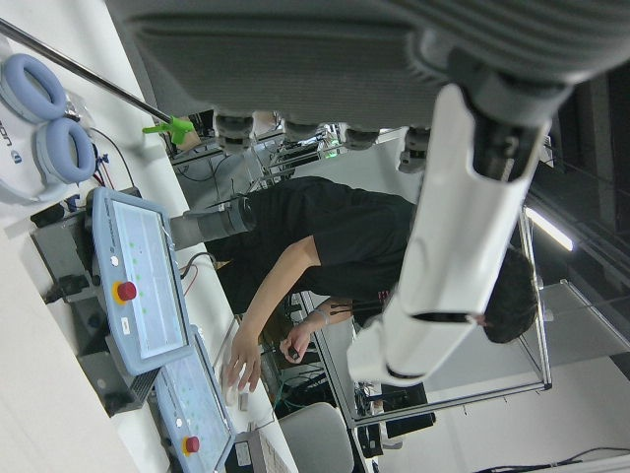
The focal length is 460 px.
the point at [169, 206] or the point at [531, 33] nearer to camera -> the point at [531, 33]
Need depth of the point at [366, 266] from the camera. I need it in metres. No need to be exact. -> about 1.44 metres
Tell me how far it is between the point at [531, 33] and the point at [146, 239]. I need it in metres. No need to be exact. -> about 0.81 metres
